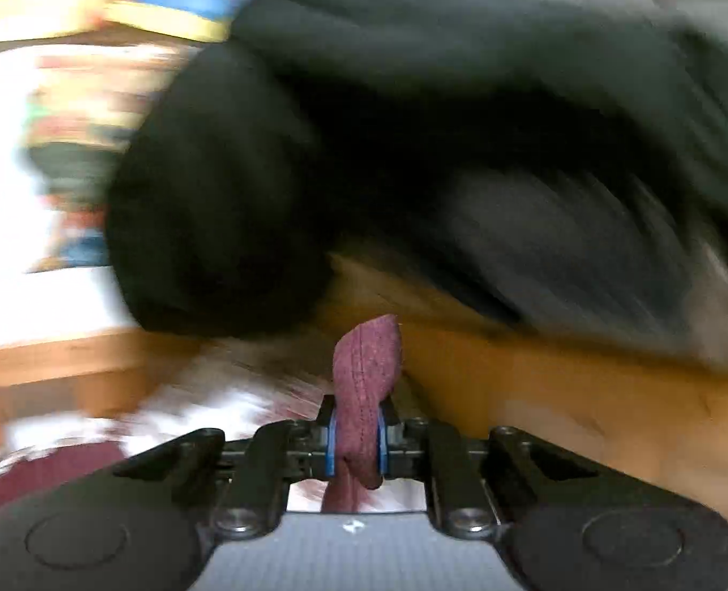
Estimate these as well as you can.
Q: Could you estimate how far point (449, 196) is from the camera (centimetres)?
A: 27.2 cm
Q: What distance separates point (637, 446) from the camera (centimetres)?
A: 24.1 cm
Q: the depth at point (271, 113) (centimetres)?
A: 26.2 cm
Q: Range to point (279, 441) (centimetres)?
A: 8.4 cm
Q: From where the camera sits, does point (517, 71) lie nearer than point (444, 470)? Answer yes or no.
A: no
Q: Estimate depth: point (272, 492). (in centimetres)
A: 6.2 cm
